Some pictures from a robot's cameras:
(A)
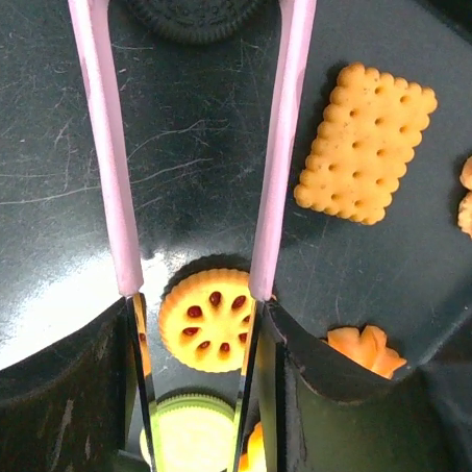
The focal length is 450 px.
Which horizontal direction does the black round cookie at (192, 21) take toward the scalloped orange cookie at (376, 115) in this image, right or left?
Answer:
right
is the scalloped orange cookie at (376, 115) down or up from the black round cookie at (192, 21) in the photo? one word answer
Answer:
down
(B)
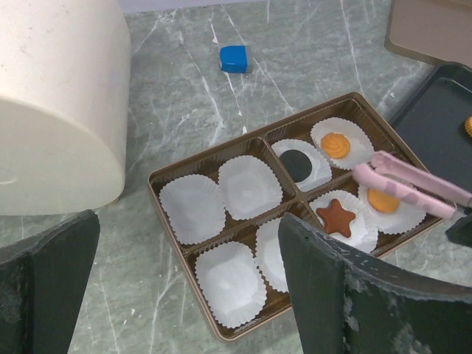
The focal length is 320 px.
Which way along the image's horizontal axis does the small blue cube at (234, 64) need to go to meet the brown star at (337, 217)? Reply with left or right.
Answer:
right
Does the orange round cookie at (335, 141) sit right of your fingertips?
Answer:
Yes
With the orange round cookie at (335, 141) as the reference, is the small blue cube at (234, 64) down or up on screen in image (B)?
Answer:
up
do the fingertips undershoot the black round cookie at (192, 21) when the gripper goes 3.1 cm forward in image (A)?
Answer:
Yes
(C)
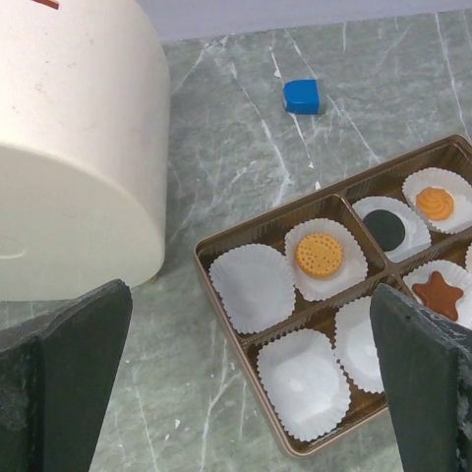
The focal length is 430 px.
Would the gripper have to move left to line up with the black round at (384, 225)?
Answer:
No
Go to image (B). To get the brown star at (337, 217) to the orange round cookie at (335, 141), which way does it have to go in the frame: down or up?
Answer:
up
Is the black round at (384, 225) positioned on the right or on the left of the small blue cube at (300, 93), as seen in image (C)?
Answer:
right
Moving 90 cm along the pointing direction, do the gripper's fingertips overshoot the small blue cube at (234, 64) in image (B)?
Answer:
Yes
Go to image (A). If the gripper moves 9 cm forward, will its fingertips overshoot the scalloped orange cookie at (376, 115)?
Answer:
Yes
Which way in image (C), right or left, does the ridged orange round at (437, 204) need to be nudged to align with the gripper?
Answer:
left
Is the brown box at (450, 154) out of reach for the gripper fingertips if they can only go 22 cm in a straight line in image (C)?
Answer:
Yes
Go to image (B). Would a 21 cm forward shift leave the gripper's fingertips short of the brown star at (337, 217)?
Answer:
No
